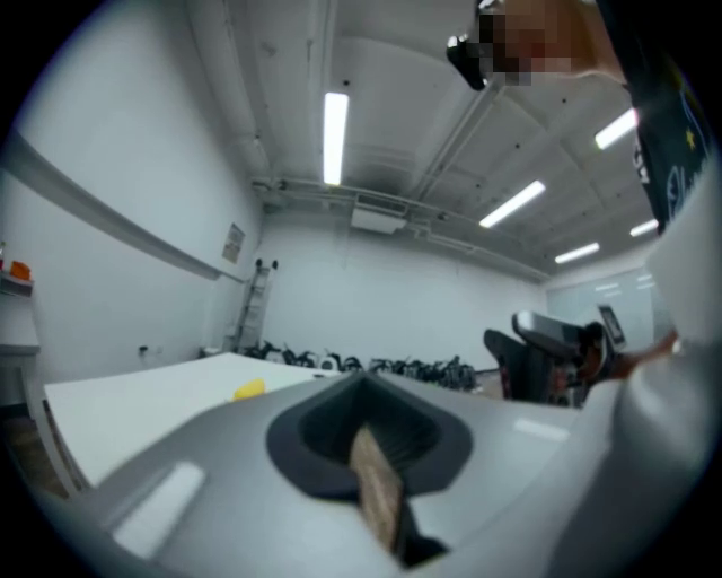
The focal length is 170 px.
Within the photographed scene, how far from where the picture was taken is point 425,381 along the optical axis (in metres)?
2.605

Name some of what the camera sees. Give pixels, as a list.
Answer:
- corn cob (251, 388)

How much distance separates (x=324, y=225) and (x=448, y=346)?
3.854m

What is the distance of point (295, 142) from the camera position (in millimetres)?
2008

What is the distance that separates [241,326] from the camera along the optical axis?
2.719 metres

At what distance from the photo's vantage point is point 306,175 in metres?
2.702

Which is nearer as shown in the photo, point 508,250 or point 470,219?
point 470,219

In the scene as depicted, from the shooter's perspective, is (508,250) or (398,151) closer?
(398,151)

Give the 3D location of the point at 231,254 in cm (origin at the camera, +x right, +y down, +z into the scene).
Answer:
(-218.2, -56.3, 238.3)

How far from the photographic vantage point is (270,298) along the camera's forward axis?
3052 millimetres

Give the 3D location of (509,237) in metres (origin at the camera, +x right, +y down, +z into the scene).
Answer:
(4.250, -1.478, 3.927)

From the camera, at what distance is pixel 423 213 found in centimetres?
343.7

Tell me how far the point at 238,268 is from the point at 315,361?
2.162 m

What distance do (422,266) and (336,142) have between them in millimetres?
2952

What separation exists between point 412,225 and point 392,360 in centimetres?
279.6

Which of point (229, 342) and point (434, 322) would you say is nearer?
point (229, 342)

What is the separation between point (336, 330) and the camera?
3177 millimetres

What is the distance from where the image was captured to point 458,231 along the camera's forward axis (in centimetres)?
389.2
